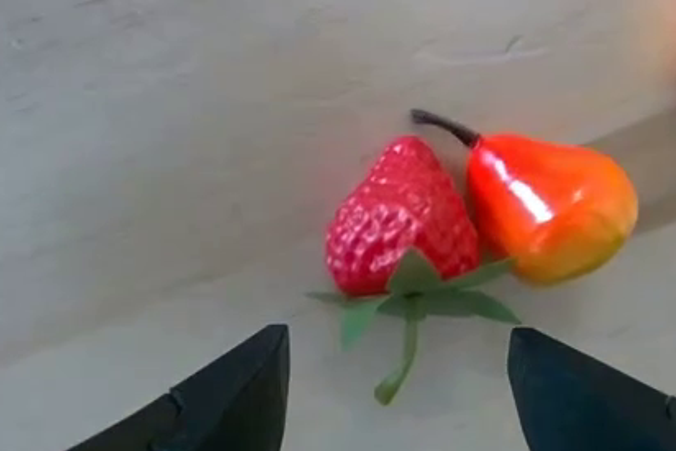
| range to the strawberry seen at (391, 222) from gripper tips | 1.1 in. |
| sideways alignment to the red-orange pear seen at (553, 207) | Right by 1.2 in. |
